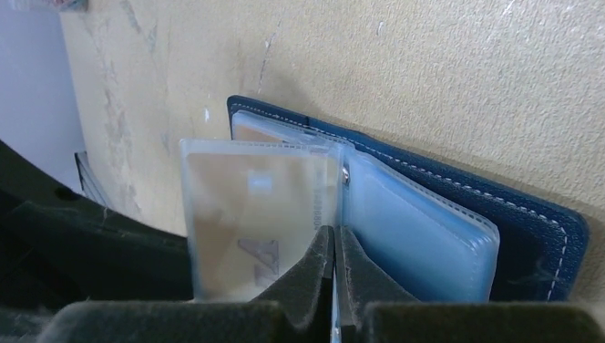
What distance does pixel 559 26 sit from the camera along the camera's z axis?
8.0 centimetres

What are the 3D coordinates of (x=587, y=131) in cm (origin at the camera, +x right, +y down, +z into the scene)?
(6.1, -0.9, 7.9)

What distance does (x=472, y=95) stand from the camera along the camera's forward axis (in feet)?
0.33

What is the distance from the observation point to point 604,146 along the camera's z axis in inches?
3.03

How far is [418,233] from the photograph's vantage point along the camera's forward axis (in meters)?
0.11

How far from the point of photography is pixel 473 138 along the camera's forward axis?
0.10 meters

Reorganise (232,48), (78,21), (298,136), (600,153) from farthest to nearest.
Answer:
(78,21)
(232,48)
(298,136)
(600,153)

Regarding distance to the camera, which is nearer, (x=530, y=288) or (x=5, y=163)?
(x=530, y=288)

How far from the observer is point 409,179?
12.2 centimetres

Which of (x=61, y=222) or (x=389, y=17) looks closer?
(x=389, y=17)

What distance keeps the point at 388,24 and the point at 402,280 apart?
7.9 centimetres

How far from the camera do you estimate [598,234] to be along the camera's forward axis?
81mm

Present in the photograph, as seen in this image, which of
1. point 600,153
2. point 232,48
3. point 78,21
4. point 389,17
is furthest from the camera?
point 78,21

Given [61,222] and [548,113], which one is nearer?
[548,113]

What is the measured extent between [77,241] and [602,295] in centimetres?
17.8

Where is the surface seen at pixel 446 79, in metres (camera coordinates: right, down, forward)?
(0.039, -0.025, 0.105)

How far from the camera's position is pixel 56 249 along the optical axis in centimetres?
16.9

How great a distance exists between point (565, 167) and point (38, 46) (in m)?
0.64

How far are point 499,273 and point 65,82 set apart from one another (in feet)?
2.11

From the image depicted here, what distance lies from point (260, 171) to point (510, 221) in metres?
0.08

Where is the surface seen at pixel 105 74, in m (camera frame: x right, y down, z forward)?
(-0.190, -0.093, 0.406)

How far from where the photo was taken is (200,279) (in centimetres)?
16.0

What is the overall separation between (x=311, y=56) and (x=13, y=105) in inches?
22.88
